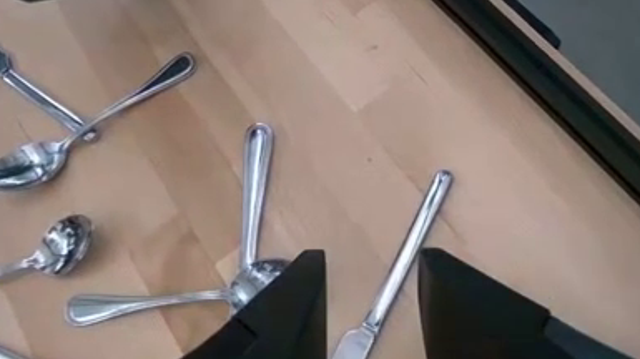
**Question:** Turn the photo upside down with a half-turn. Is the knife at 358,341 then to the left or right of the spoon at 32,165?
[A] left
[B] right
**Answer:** A

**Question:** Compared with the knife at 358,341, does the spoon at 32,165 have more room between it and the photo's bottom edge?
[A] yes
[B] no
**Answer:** A

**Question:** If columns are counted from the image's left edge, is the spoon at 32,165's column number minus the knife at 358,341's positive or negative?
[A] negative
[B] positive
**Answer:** A

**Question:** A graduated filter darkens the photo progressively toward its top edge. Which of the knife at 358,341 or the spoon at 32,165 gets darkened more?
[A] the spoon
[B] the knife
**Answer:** A

